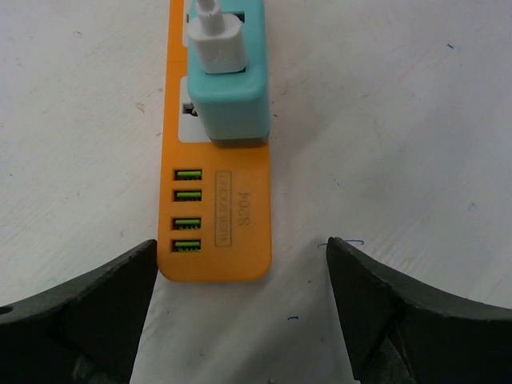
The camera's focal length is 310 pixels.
Operator: When rendering a z-buffer whose values increase with distance from the camera, which has the smaller value, the strip or the white connector?
Robot: the white connector
Operator: Of the statements the white connector is nearer or the strip is nearer, regarding closeness to the lens, which one is an error?
Robot: the strip is nearer
